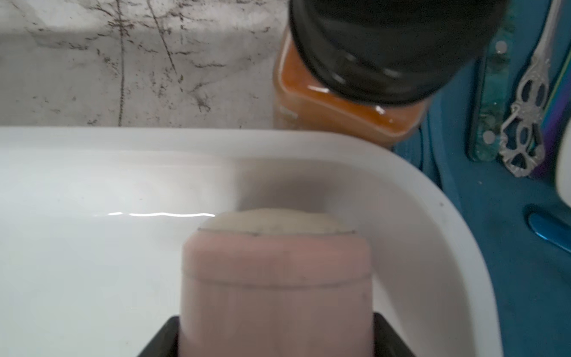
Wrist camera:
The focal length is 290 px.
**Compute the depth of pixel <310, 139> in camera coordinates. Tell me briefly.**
The distance between the lens and pixel <310, 139> is 8.3 cm.

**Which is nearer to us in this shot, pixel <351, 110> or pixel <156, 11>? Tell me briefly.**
Of pixel <156, 11> and pixel <351, 110>, the one nearer the lens is pixel <351, 110>.

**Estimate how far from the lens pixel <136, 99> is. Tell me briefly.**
From the lens, pixel <136, 99> is about 15.8 cm away.

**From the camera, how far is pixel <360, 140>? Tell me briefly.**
The depth of pixel <360, 140> is 8.4 cm.

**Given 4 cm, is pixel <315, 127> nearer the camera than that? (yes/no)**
No.

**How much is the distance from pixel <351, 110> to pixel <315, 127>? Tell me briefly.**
Going straight from pixel <351, 110> to pixel <315, 127> covers 1.4 cm.

